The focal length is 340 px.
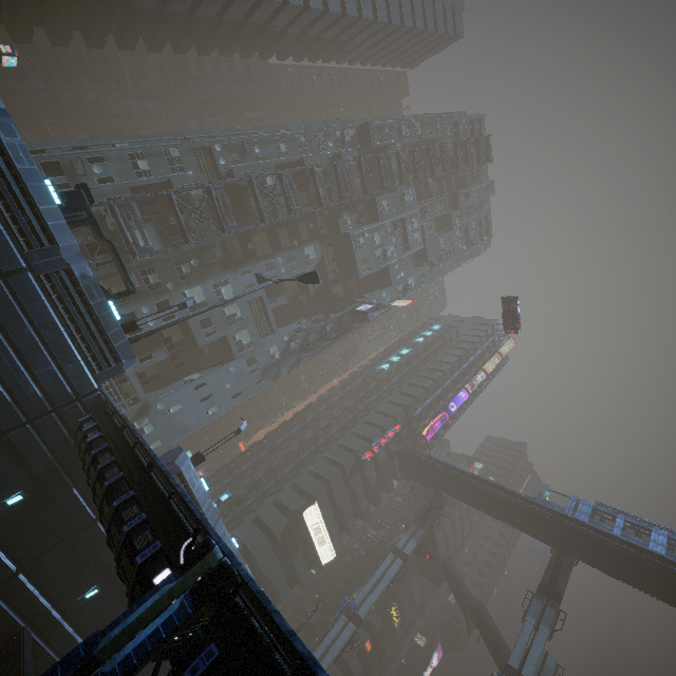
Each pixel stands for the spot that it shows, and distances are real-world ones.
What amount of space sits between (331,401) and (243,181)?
36.5 metres

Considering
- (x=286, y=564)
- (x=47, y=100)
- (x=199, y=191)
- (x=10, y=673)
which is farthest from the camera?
(x=47, y=100)

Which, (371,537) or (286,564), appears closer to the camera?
(286,564)

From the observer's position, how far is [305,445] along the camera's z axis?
174 feet

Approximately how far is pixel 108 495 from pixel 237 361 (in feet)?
86.8

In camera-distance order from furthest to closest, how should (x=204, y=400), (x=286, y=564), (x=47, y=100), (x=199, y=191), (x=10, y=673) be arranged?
(x=47, y=100) → (x=286, y=564) → (x=204, y=400) → (x=199, y=191) → (x=10, y=673)

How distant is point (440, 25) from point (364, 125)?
26923 mm

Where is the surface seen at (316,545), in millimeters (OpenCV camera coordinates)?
(-2833, 27153, 44219)

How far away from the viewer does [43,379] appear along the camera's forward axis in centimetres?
1489

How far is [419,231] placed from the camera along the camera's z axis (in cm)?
5119

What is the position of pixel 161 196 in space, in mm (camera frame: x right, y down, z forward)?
(-16284, -12978, 31109)

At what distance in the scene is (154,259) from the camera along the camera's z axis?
28688 mm

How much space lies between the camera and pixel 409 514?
178ft

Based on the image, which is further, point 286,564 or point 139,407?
point 286,564

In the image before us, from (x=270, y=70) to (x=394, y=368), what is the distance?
2565 inches

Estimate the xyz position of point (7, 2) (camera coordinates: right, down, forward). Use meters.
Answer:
(-26.15, -26.57, 26.78)

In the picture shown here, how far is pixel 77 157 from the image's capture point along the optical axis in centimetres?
2538

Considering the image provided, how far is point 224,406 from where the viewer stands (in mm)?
36188

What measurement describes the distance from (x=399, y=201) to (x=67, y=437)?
1770 inches

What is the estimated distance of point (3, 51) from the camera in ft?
71.8

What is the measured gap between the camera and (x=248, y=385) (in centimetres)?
3788

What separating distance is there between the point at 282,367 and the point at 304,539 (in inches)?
929
